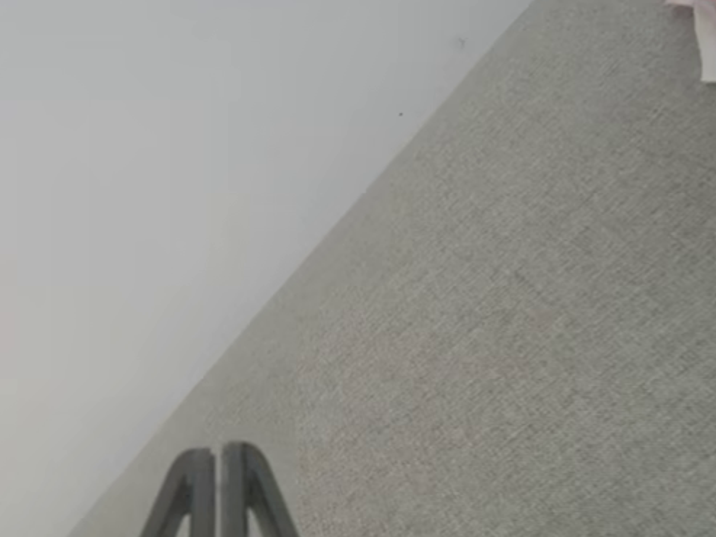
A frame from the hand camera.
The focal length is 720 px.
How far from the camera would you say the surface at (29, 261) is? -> I'd say 22.3 inches.
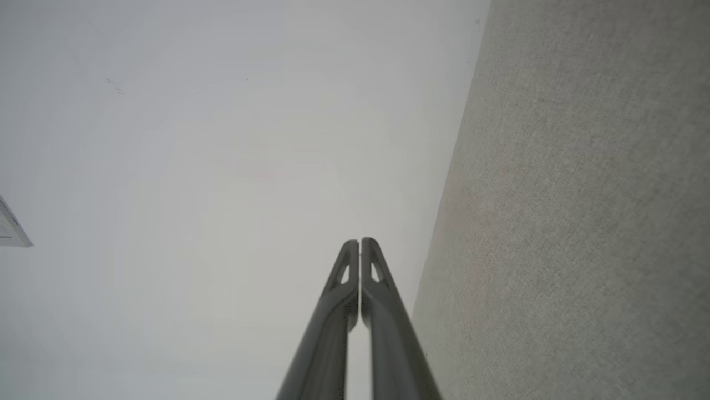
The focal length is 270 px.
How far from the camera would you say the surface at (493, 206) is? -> I'd say 10.5 inches.
